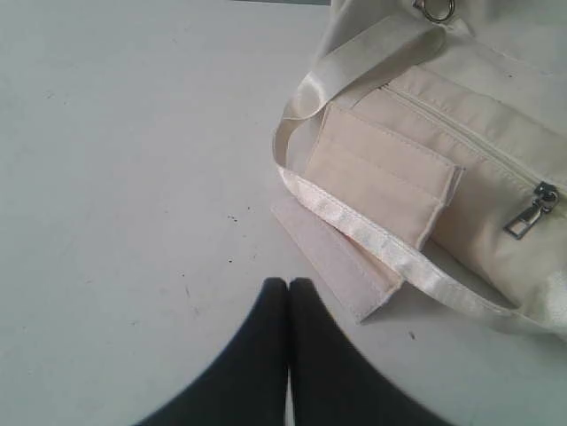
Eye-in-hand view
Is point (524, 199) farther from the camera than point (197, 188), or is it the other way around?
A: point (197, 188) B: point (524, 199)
A: point (197, 188)
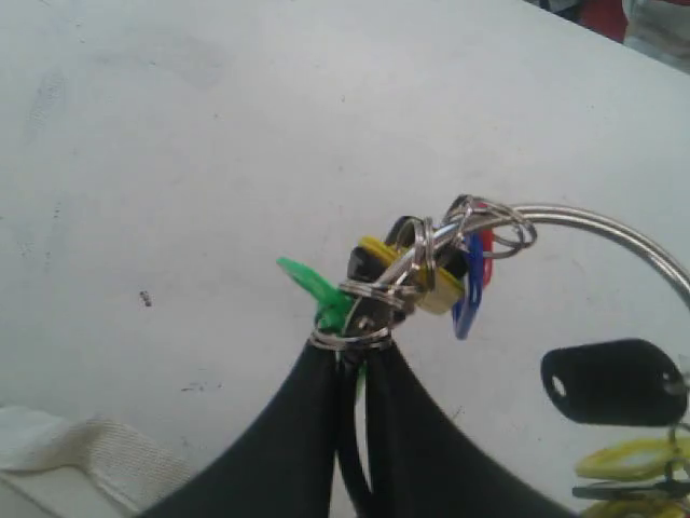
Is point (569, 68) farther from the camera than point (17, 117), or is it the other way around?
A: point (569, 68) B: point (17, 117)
A: point (569, 68)
